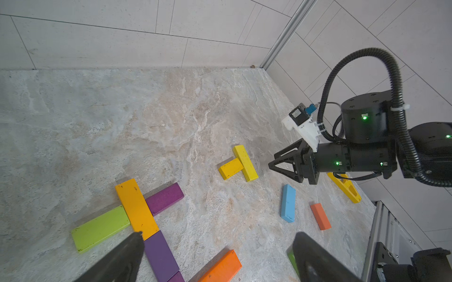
Input: Please say if the purple crossbar block at pixel (x=165, y=198) is on the left or right of the tool. Answer in JSON.
Output: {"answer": "left"}
Input: Fingertips to the amber block at pixel (x=135, y=205), what's the distance (millimetres)? No need to be exact. Answer in JSON.
Output: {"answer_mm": 193}
Input: Is the gripper going to be short of the purple stem block at pixel (x=160, y=254) even after moving 60 mm in the direction it points? Answer in JSON.
Output: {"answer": true}
Input: Fingertips to the lime block at pixel (x=100, y=228), what's the distance (millimetres)? No need to be exact. Answer in JSON.
Output: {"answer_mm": 200}
Input: Shift the hand to face the purple stem block at pixel (x=160, y=254): how much over and up or down (millimetres)? No need to be exact. Answer in JSON. Count left and up as positive.
Output: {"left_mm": 83, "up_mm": -136}
Input: fingers to the orange foot block at pixel (x=220, y=267) how far
Report lengths in millimetres. No need to be exact. Answer in JSON.
Output: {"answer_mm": 197}
